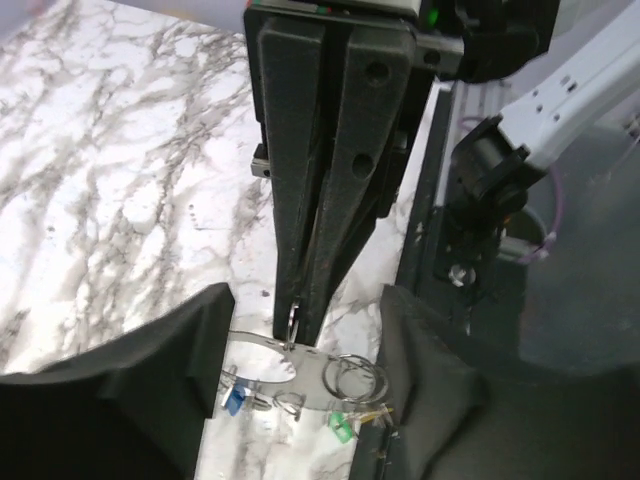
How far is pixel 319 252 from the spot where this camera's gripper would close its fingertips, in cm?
1.8

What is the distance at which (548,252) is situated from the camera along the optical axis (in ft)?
1.66

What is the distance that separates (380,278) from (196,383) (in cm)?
37.7

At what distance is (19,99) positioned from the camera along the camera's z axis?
57.6cm

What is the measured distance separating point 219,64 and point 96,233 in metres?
0.35

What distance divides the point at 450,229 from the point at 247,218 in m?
0.26

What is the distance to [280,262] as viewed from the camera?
159mm

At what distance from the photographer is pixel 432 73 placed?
0.15 m

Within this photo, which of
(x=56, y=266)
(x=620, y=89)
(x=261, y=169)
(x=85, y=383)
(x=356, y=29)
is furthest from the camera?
(x=56, y=266)

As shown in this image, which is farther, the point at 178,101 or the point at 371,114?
the point at 178,101

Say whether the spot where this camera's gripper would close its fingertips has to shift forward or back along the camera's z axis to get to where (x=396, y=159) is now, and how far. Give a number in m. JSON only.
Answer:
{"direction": "forward", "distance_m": 0.024}

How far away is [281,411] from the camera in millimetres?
388

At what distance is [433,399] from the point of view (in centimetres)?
8.7

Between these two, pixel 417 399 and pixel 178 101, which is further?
pixel 178 101

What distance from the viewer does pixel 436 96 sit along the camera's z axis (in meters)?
0.65

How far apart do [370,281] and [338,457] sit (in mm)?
191

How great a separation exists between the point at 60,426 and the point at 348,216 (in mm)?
115

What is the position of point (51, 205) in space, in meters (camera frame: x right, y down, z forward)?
(-0.343, -0.050, 0.489)

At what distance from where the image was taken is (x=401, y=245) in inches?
19.61

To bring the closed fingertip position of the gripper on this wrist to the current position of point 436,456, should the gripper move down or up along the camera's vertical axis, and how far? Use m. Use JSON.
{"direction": "down", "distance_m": 0.027}

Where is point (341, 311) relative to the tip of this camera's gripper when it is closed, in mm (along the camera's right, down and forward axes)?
(27, 57, 298)

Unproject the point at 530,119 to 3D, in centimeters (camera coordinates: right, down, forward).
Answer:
(20.0, -12.1, 37.6)

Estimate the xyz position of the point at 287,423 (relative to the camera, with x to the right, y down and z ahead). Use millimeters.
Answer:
(-35, 176, 384)

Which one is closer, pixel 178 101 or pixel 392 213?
pixel 392 213

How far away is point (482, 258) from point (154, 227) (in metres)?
0.41

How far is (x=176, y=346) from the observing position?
0.10 metres

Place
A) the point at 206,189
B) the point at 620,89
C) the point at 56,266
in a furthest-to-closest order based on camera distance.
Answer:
the point at 206,189
the point at 56,266
the point at 620,89
